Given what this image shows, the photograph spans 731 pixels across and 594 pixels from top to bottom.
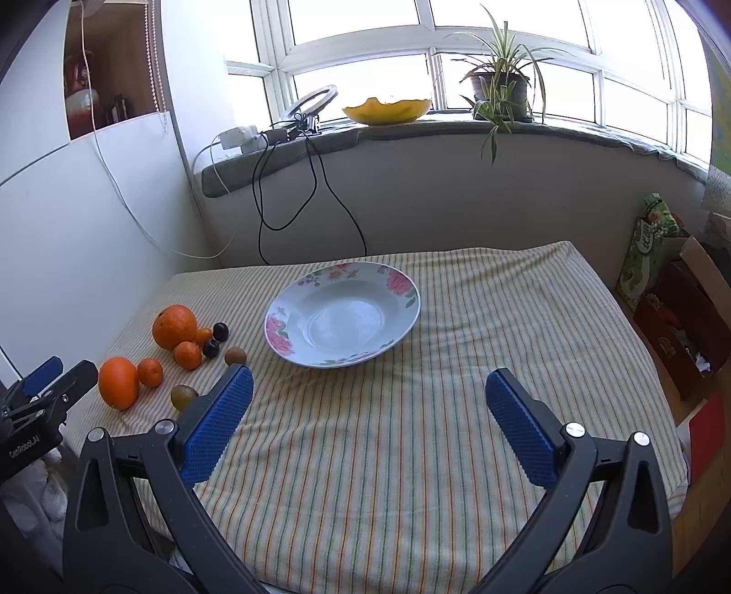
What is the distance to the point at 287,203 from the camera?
1.982 feet

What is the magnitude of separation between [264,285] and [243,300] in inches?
1.74

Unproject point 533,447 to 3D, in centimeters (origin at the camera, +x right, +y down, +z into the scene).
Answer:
(4.9, 4.7, 6.3)

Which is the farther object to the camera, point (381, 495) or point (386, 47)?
point (386, 47)

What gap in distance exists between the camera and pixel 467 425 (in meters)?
0.202

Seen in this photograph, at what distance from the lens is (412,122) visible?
1.632ft

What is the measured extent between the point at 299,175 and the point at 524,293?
19.35 inches

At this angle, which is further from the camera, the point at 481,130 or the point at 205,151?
the point at 205,151

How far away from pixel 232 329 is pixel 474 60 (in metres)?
0.731

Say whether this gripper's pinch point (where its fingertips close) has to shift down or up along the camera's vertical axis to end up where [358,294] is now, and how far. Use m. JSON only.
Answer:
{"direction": "up", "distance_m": 0.030}

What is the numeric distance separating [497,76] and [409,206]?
336 millimetres

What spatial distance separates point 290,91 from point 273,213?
0.882m

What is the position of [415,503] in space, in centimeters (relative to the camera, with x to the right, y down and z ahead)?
(3.5, 15.5, 15.8)

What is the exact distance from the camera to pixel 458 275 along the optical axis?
374 millimetres

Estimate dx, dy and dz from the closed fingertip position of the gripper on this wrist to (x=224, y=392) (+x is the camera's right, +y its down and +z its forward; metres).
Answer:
(-0.050, -0.001, -0.046)

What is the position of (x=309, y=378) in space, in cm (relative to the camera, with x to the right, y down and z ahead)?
(-5.8, 9.1, 27.2)

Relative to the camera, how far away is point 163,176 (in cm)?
50.8

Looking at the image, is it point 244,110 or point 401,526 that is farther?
point 244,110

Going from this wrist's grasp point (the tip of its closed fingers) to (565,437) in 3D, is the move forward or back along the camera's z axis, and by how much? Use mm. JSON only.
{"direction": "back", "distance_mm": 73}

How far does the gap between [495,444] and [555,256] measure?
309mm

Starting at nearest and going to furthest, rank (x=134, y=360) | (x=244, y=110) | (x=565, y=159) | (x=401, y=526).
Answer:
1. (x=401, y=526)
2. (x=134, y=360)
3. (x=565, y=159)
4. (x=244, y=110)

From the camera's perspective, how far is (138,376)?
26.5cm

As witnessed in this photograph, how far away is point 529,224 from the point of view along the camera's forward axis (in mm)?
558

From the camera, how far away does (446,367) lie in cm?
25.8

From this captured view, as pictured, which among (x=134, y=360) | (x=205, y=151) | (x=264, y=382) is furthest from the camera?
(x=205, y=151)

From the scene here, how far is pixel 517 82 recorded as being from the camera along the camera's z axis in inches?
14.65

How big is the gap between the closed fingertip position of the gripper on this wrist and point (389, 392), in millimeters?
130
